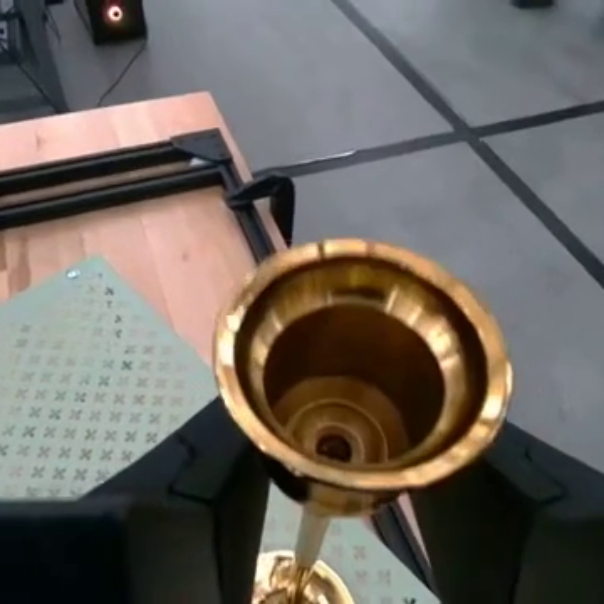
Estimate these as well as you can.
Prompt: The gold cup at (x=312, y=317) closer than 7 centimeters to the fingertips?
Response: yes

